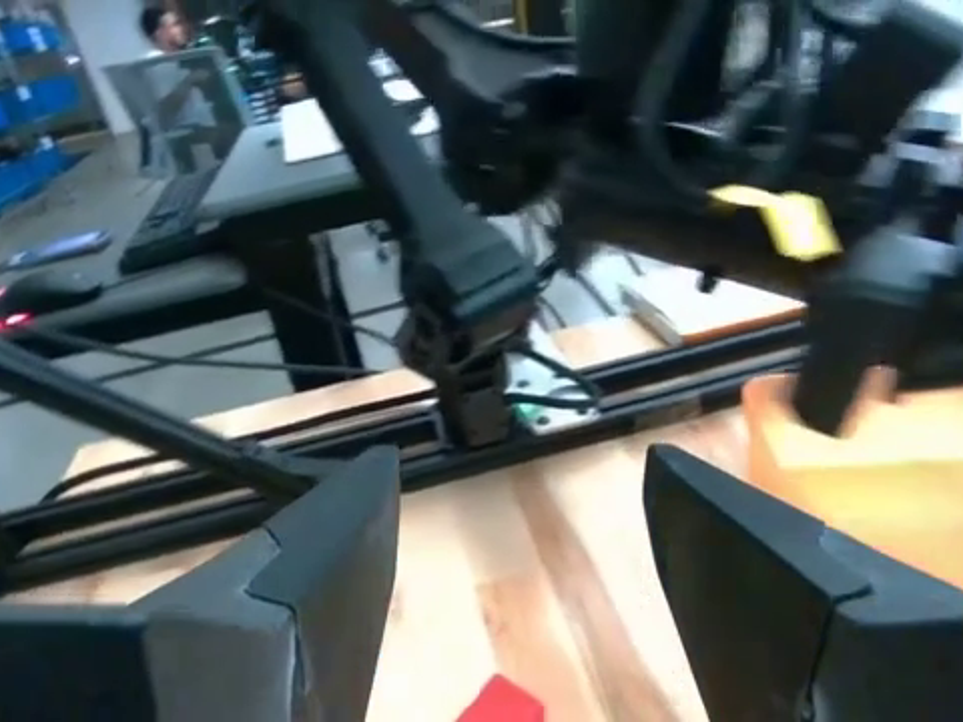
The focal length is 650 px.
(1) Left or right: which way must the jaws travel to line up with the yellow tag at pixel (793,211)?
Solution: right
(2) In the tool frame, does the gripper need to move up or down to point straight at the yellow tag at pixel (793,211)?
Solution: up
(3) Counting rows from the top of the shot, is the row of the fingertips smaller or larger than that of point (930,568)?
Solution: smaller
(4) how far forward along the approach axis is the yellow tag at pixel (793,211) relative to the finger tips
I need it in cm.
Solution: roughly 14.7 cm
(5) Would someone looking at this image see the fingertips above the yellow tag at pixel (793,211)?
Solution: no
